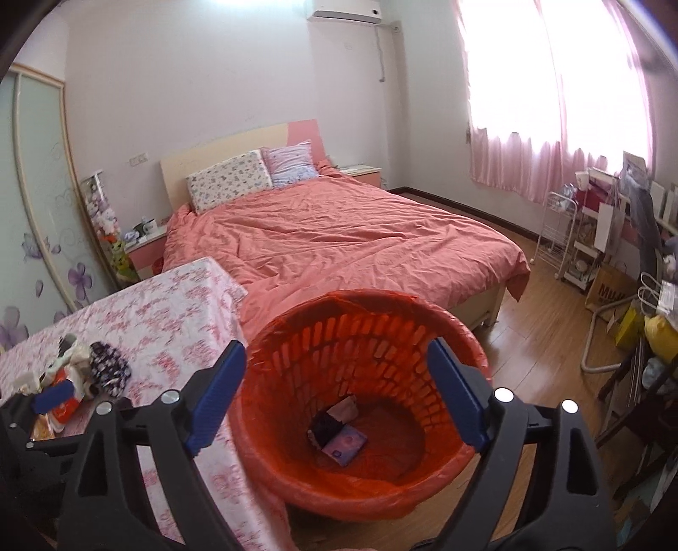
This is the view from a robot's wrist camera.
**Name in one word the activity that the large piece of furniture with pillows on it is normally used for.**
Sleeping

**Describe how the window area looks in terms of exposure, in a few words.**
Very bright and overexposed

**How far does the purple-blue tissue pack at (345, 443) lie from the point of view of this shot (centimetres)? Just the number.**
38.7

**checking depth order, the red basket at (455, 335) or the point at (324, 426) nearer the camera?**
red basket

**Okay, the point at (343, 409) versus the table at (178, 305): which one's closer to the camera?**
table

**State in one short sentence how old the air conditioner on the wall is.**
I can't tell the air conditioner's age from the photo.

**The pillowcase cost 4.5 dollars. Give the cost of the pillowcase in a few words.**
4.5 dollars

